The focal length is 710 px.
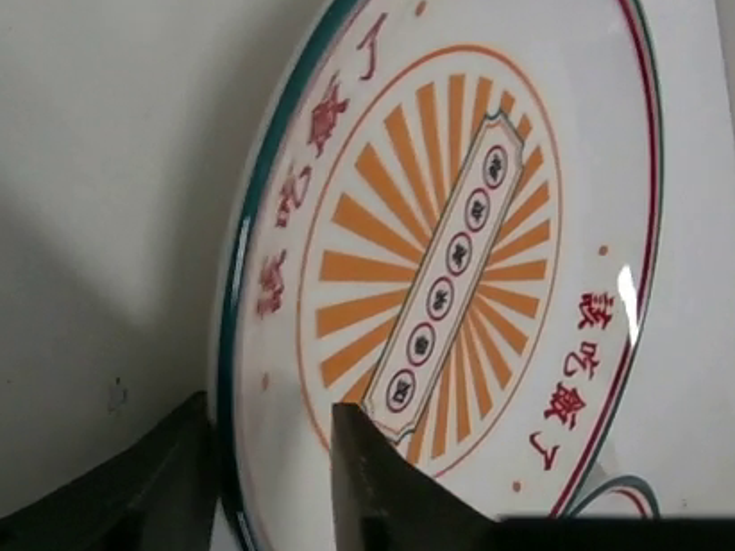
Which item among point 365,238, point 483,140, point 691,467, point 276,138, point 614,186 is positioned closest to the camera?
point 276,138

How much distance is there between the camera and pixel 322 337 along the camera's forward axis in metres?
0.17

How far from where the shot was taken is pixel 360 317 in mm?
175

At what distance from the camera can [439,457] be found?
0.22 meters

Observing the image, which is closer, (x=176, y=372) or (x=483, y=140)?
(x=176, y=372)

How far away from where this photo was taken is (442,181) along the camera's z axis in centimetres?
19.0

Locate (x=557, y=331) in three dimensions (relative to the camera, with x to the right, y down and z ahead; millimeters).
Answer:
(68, 21, 259)

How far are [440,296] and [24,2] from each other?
0.13 m

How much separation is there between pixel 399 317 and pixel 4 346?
0.335 ft

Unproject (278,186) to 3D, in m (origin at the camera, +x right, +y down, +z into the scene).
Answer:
(-0.018, -0.018, 0.141)

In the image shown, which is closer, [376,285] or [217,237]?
[217,237]

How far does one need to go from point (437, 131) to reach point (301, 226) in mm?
52

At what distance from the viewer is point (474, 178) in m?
0.20

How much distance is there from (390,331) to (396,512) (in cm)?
10.3

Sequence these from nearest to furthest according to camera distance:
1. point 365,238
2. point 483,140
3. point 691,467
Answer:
point 365,238 → point 483,140 → point 691,467

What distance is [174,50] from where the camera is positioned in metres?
0.13

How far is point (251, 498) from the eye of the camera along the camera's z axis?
0.14m

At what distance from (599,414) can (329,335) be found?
15.2cm

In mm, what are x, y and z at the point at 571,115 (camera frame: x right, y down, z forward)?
(64, -50, 235)

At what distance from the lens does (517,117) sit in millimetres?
212

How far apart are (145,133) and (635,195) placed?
20.5 centimetres

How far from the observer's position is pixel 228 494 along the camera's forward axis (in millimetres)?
135
